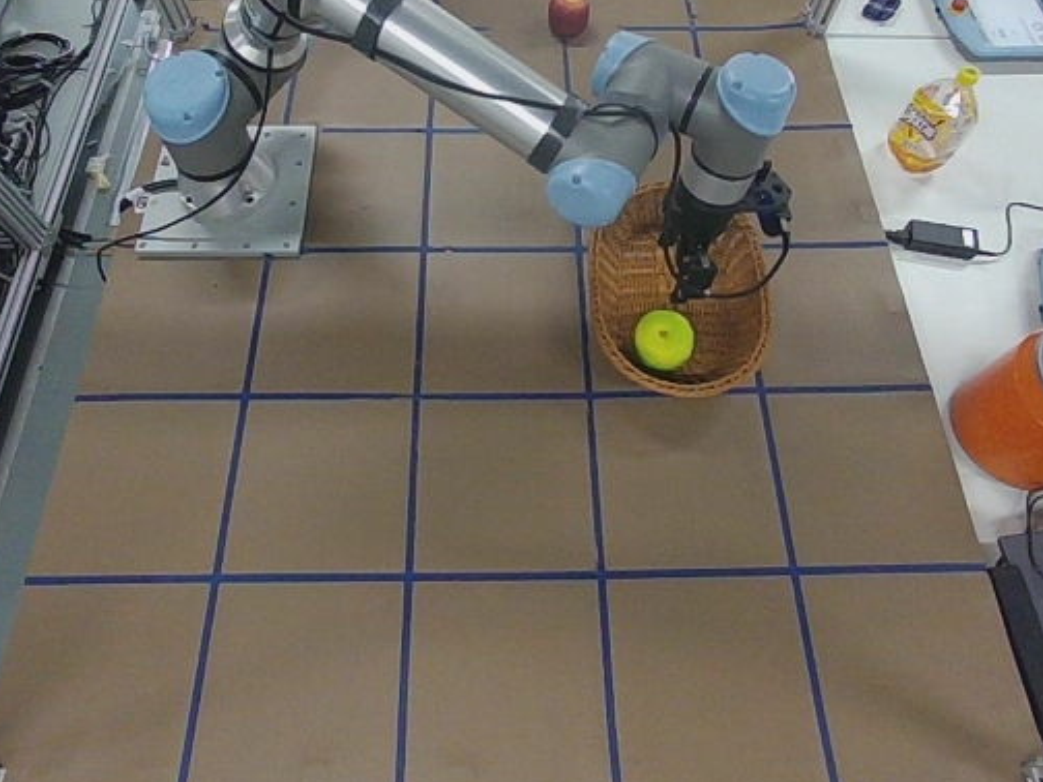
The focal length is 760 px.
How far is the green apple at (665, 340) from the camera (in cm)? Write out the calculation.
Endpoints: (636, 340), (694, 340)
Physical span ≈ 7.8 cm
Apparent span = 694 - 636 = 58 px
Distance = focal length × physical span / apparent span = 760 × 7.8 / 58 = 102.2 cm
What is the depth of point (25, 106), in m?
2.177
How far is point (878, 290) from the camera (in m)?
1.140
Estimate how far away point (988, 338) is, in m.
1.186
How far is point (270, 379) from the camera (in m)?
1.081
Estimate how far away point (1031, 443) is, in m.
0.972
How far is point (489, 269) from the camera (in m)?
1.164
